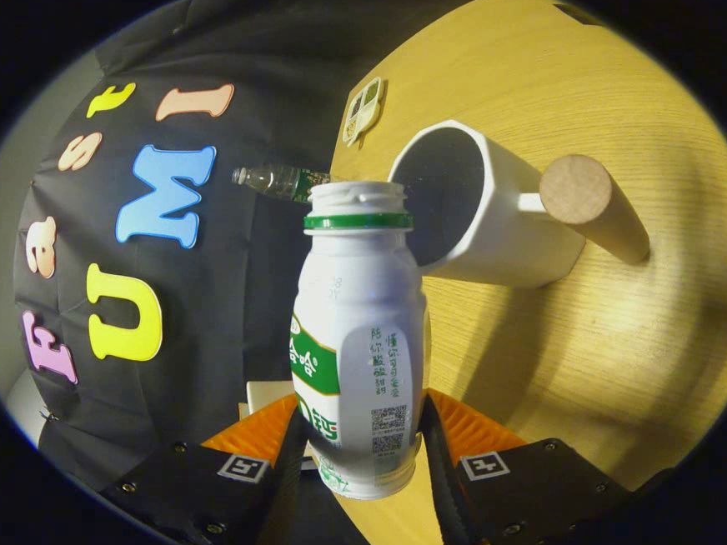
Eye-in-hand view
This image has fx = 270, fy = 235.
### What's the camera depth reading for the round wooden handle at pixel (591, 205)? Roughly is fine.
The round wooden handle at pixel (591, 205) sits about 4 centimetres away.

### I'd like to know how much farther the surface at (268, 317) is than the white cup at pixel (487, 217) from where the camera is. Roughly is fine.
Roughly 63 centimetres farther from the camera.

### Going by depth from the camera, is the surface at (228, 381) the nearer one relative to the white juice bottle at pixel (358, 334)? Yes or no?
No.

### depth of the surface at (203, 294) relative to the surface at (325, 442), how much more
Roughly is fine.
Around 55 centimetres, I think.

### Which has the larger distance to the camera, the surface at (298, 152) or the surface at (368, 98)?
The surface at (298, 152), by depth.

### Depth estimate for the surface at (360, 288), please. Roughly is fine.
The surface at (360, 288) sits about 8 centimetres away.

